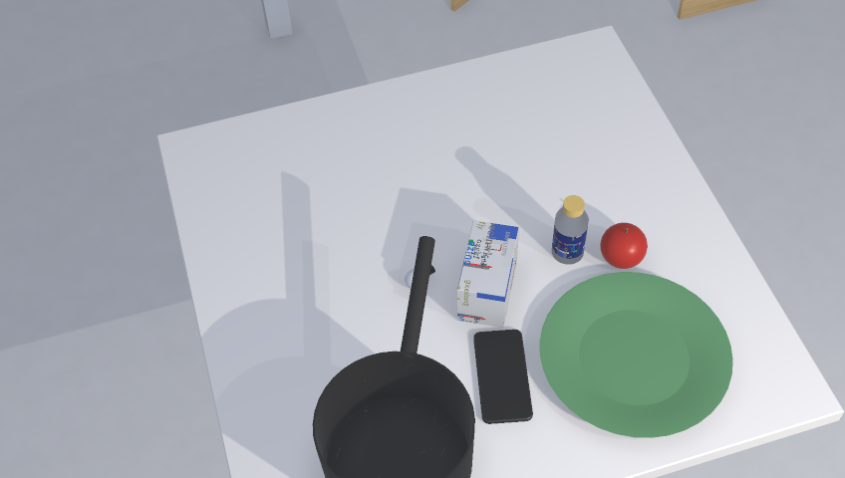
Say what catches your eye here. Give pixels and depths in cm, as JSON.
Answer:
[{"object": "box", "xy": [487, 274], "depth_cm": 149.9}, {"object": "phone", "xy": [502, 376], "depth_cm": 148.5}]

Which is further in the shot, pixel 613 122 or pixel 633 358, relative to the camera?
pixel 613 122

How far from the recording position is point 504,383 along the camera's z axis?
147.8 centimetres

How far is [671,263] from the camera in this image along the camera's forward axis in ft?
5.240

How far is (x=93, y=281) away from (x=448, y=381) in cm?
149.6

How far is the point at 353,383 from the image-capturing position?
141.4 cm

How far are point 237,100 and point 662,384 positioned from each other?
5.935 feet

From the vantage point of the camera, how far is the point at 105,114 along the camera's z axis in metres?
2.957

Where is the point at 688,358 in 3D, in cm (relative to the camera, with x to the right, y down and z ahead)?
(36.7, 16.4, 149.8)

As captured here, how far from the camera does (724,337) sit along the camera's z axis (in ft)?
4.914

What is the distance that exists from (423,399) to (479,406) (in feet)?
0.250

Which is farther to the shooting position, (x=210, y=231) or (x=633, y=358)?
(x=210, y=231)

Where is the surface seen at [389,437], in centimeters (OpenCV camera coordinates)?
(-4.4, 26.4, 144.1)

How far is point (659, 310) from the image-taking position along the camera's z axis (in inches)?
60.70

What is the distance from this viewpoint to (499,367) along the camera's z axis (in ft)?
4.899

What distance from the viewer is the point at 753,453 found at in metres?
2.311

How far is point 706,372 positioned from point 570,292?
8.59 inches
